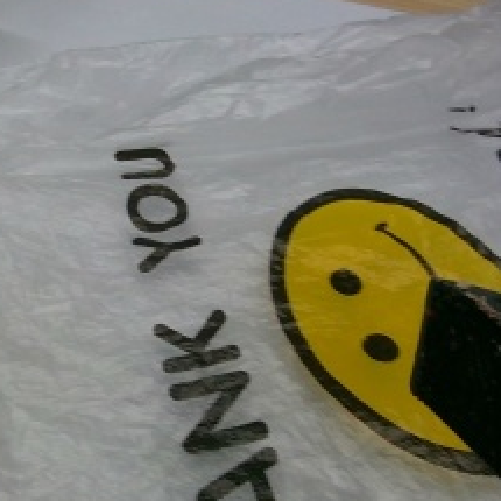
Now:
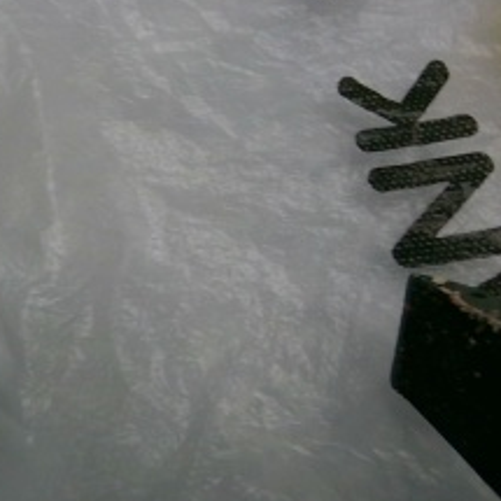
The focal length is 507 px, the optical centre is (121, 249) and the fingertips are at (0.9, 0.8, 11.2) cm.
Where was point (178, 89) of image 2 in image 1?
[47, 338]
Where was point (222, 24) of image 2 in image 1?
[81, 292]
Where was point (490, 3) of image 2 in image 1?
[250, 273]
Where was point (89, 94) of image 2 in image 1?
out of view
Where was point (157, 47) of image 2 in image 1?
[36, 311]
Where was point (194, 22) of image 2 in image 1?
[63, 291]
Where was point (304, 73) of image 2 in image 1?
[131, 322]
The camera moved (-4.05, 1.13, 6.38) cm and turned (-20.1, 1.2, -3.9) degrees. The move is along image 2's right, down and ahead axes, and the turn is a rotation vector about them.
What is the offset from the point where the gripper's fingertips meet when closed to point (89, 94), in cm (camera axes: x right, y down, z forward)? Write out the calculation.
Same point in image 1: out of view, so can't triangulate
Estimated depth: about 13.2 cm
Right of the camera = (x - centre x) * depth / focal length = (89 - 121) * 13.2 / 507 = -0.8 cm
Down from the camera = (y - centre y) * depth / focal length = (94 - 249) * 13.2 / 507 = -4.0 cm
From the fingertips = (right, down, depth) - fingertips = (-0.8, -4.0, 13.2) - (0.9, 0.8, 11.2) = (-1.7, -4.8, 2.0) cm
Between the fingers? no
